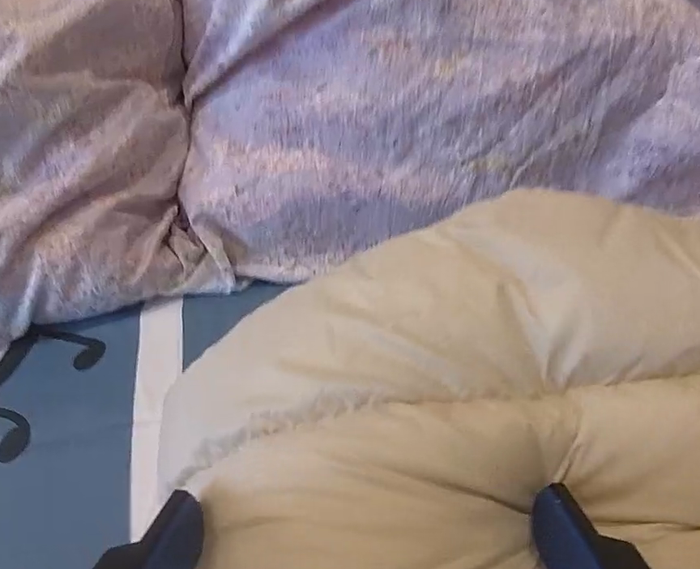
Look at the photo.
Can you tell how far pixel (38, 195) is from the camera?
25.1 cm
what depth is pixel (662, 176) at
28.8 cm
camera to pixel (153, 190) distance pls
29.3 cm
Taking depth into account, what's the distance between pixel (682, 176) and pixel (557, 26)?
14.0 cm
